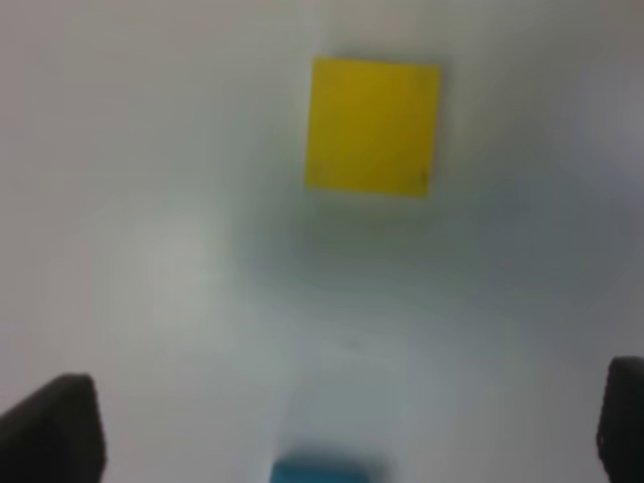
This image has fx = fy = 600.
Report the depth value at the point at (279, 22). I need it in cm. 23.2 cm
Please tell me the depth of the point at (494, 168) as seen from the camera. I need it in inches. 9.2 in
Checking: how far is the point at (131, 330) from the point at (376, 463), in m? 0.111 m
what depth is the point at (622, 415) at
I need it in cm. 11.1 cm
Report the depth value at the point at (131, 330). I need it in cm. 24.0 cm
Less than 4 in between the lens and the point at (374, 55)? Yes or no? no
